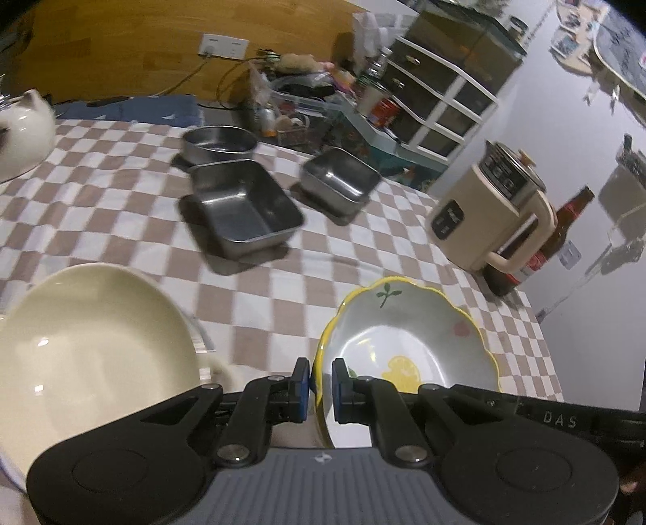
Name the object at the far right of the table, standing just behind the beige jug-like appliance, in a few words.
A brown glass bottle
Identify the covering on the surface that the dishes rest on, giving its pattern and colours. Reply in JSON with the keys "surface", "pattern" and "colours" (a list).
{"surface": "tablecloth", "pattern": "checked", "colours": ["brown", "white"]}
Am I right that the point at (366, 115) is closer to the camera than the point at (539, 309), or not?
no
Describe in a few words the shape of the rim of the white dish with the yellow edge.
Round with a scalloped, wavy edge
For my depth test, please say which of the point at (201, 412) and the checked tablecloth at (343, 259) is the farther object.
My answer is the checked tablecloth at (343, 259).
